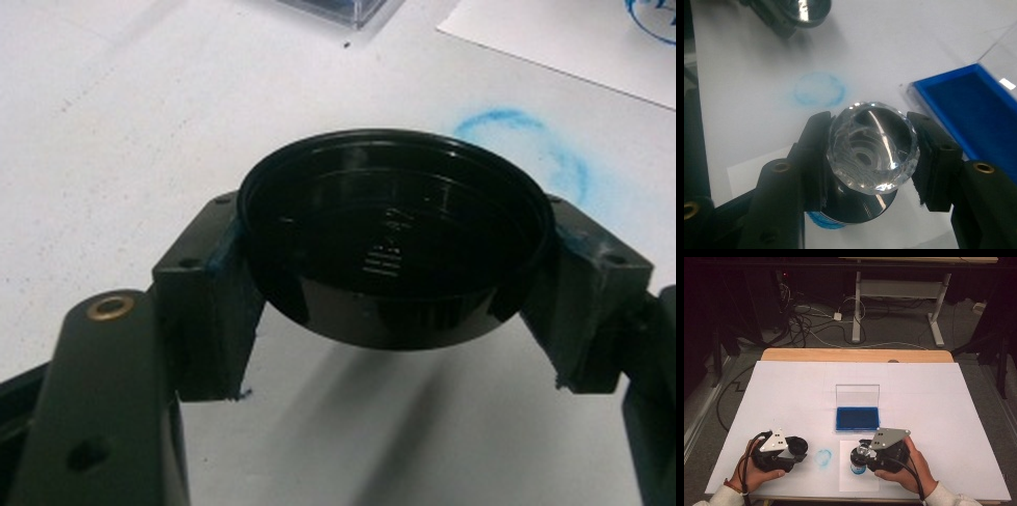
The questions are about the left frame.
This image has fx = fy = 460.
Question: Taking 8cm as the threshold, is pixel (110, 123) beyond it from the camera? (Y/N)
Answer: Y

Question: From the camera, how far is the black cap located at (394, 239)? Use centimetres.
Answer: About 9.3cm from the camera.

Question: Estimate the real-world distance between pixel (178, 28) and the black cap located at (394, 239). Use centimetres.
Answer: Roughly 16.0cm.

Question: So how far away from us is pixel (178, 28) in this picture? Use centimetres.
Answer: Maybe 19.7cm.

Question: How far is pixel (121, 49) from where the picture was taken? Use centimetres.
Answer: About 19.4cm.

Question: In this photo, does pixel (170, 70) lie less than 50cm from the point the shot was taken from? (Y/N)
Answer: Y

